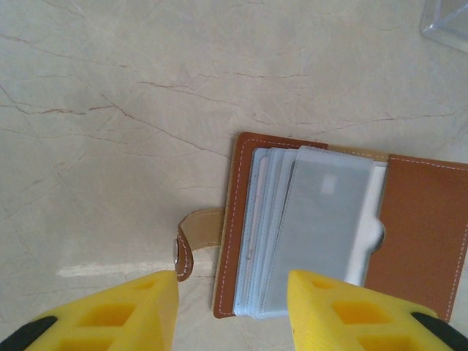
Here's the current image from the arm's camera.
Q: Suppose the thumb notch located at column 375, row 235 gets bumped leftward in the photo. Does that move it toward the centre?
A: yes
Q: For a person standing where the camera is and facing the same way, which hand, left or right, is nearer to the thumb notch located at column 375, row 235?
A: right
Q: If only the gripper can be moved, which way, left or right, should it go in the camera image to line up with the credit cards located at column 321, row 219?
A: right
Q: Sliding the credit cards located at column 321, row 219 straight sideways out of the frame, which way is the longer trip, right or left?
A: left
